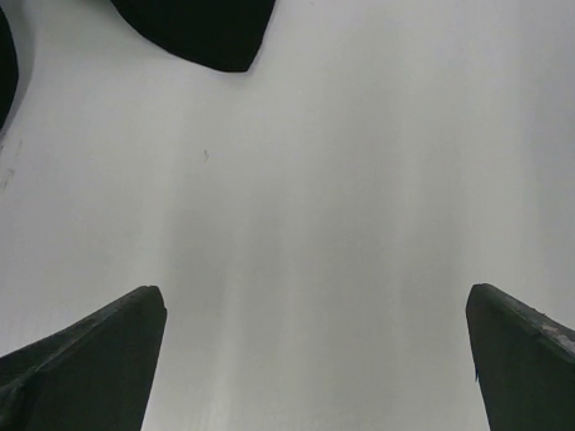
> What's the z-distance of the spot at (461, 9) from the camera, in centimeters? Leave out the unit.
33.0
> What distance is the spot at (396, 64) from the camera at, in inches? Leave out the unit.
12.2
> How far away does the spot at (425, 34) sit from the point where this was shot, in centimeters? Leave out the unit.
32.0
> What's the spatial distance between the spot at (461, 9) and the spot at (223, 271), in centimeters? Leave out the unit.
21.7
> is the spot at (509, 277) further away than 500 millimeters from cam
no
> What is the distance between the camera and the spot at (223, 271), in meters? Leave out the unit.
0.263
